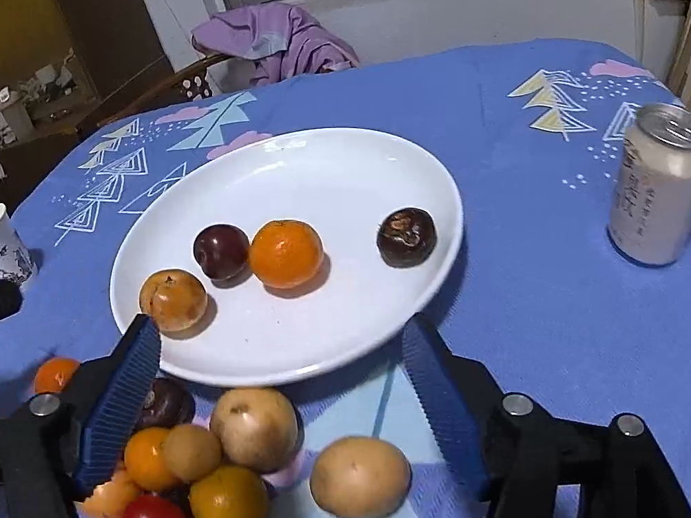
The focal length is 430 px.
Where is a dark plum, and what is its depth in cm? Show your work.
Pixel: (221, 251)
Opposite edges: (221, 224), (221, 286)
Size in pixels = 286 - 224 = 62 px
True size ≈ 4.4 cm
Depth = focal length · true size / size in pixels = 430 · 4.4 / 62 = 30.5 cm
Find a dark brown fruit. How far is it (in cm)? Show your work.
Pixel: (406, 236)
Opposite edges: (377, 237), (436, 237)
Size in pixels = 436 - 377 = 59 px
True size ≈ 3.8 cm
Depth = focal length · true size / size in pixels = 430 · 3.8 / 59 = 27.7 cm
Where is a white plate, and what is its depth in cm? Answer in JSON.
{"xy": [337, 169], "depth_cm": 36.6}
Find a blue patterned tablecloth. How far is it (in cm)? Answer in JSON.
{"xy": [557, 327], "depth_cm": 20.3}
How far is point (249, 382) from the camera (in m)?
0.200
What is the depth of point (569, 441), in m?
0.065
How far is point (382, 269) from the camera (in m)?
0.272
